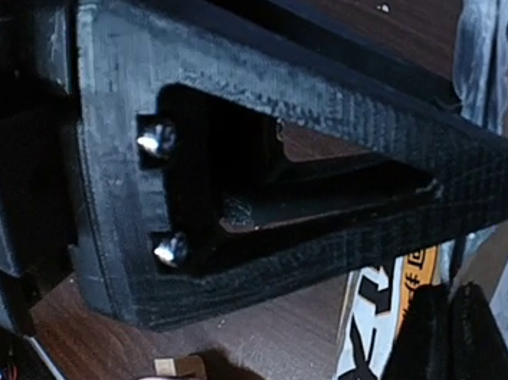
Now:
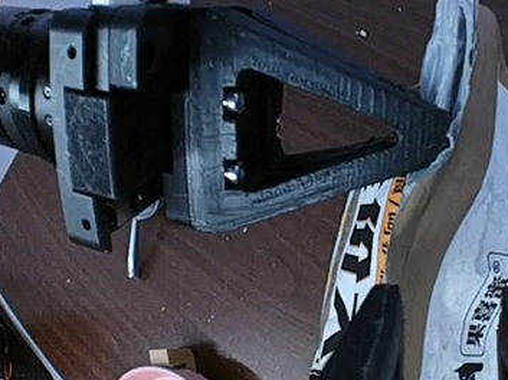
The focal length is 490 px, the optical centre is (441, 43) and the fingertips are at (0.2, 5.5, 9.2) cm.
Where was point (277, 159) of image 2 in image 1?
[272, 174]
